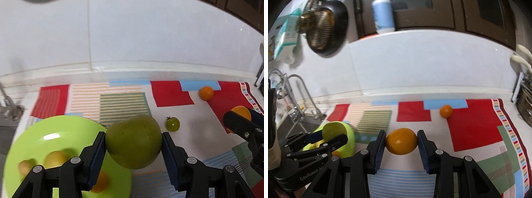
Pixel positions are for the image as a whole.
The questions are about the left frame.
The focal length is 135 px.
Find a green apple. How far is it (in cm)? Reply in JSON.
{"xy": [133, 141], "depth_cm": 9.6}
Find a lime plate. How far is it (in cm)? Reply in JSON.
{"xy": [31, 144], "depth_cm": 18.7}
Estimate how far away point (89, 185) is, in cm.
6.4
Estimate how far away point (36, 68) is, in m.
0.29
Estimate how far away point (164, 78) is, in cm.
36.4
